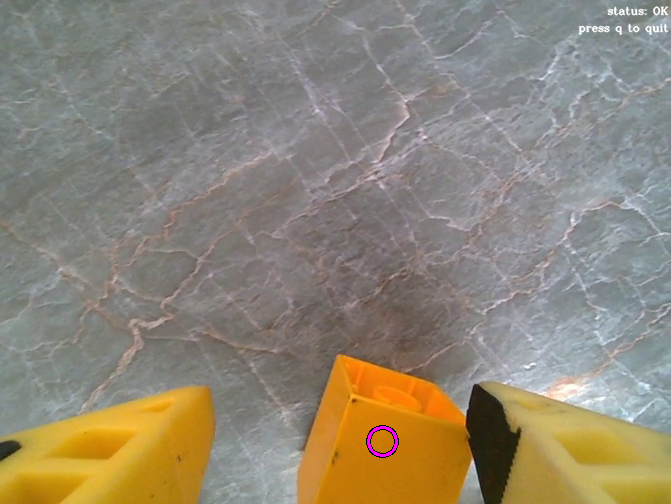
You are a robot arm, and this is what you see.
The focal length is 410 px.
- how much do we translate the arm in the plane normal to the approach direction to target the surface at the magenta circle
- 0.4 inches to the right / 0.2 inches down
